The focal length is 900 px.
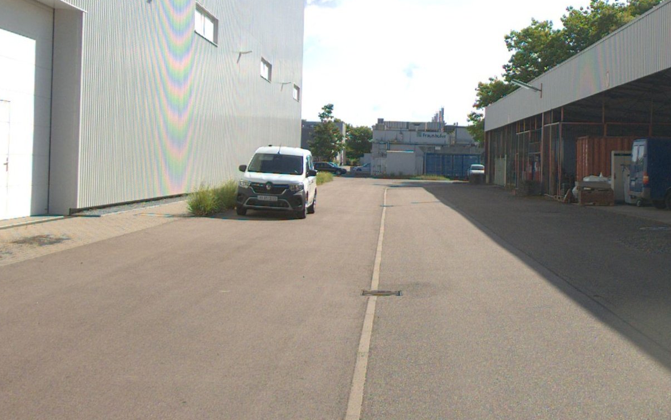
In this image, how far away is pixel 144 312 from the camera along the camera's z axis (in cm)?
918

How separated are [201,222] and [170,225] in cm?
121

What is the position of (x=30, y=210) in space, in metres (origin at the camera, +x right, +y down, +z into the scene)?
(-6.45, -0.01, 19.77)

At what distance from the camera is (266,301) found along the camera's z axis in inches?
404

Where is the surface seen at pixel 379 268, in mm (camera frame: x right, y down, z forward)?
(681, 859, 13818)

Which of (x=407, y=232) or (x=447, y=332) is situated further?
(x=407, y=232)

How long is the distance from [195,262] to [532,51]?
64491 mm

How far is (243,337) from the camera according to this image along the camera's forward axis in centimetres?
813

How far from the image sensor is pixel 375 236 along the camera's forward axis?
19.4 metres

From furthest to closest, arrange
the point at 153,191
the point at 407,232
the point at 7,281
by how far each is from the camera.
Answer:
the point at 153,191
the point at 407,232
the point at 7,281

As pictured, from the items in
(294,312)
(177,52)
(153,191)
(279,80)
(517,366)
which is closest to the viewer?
(517,366)

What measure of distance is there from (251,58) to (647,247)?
30972mm

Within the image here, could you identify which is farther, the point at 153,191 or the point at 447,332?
the point at 153,191

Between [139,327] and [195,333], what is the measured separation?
0.54m

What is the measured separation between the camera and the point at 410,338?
8.36 meters

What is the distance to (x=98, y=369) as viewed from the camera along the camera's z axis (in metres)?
6.70

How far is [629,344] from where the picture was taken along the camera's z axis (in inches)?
298

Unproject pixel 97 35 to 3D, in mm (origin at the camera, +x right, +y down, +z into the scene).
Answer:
(-5578, -3919, 21553)

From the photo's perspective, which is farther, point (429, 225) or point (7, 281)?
point (429, 225)

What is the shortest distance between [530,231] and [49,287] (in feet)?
40.6

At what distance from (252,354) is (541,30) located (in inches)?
2873

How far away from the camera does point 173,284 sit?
11161mm

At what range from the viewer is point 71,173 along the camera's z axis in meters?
20.7
